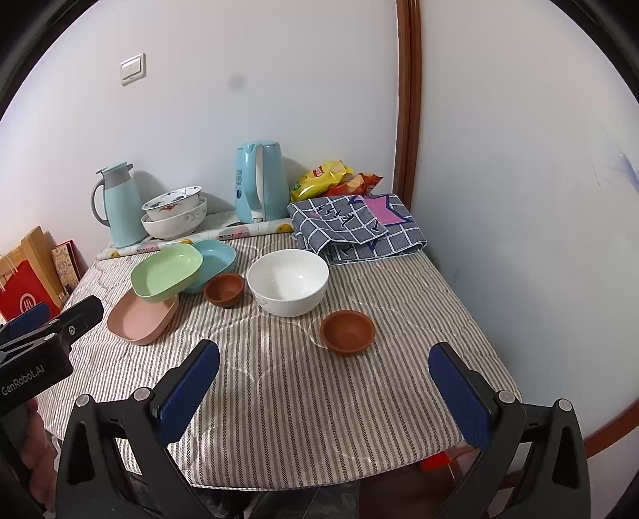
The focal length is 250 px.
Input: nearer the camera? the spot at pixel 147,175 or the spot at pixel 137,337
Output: the spot at pixel 137,337
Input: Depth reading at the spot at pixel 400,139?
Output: approximately 65.2cm
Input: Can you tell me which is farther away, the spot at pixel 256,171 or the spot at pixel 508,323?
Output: the spot at pixel 256,171
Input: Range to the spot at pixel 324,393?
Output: approximately 27.2cm
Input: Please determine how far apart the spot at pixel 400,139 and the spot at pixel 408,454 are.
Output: approximately 76.8cm
